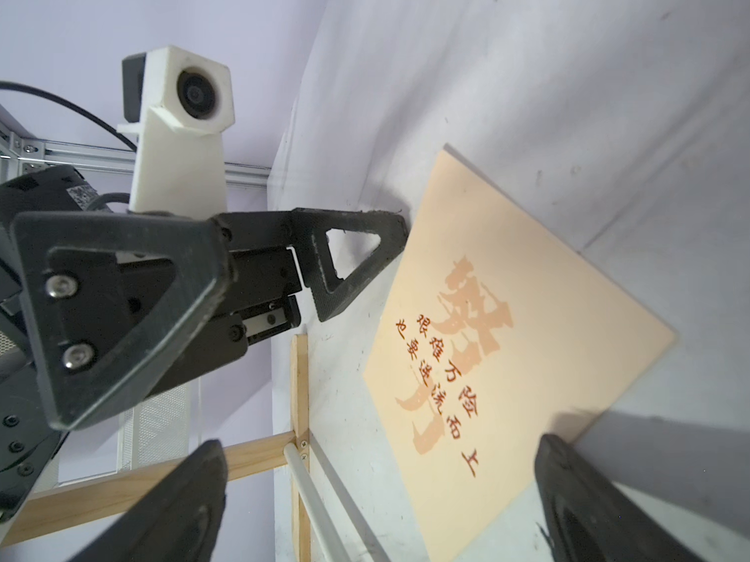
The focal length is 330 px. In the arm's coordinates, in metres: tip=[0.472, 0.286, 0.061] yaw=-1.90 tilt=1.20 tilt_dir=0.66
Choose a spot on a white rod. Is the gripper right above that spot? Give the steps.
White rod: pixel (329, 539)
Spot straight below the gripper: (496, 430)
Gap right in the picture ≈ -0.136 m
Gap up in the picture ≈ -0.110 m
Picture right, in the arm's axes = (cos(yaw), sin(yaw)) = (cos(-1.90), sin(-1.90)) = (-0.323, -0.946)
Picture up, in the arm's axes = (-sin(yaw), cos(yaw)) = (0.946, -0.323)
Move = gap right × picture right + gap up × picture up = -0.136 × (-0.323, -0.946) + (-0.110) × (0.946, -0.323) = (-0.060, 0.164) m
Goal = tip + move = (0.472, 0.286) + (-0.060, 0.164) = (0.412, 0.450) m
Length of the move = √((-0.060)² + 0.164²) = 0.175 m
Lined up (within 0.02 m)? 0.175 ≥ 0.02, so no
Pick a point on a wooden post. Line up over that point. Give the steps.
Wooden post: pixel (299, 340)
Spot straight below the gripper: (496, 430)
Gap right in the picture ≈ -0.266 m
Gap up in the picture ≈ -0.005 m, ignoring height (the point only appears above the landing spot because of the viewpoint)
Picture right, in the arm's axes = (cos(yaw), sin(yaw)) = (cos(-1.90), sin(-1.90)) = (-0.323, -0.946)
Picture up, in the arm's axes = (-sin(yaw), cos(yaw)) = (0.946, -0.323)
Move = gap right × picture right + gap up × picture up = -0.266 × (-0.323, -0.946) + (-0.005) × (0.946, -0.323) = (0.081, 0.253) m
Goal = tip + move = (0.472, 0.286) + (0.081, 0.253) = (0.553, 0.539) m
Length of the move = √(0.081² + 0.253²) = 0.266 m
Lined up before the move (within 0.02 m)? 0.266 ≥ 0.02, so no
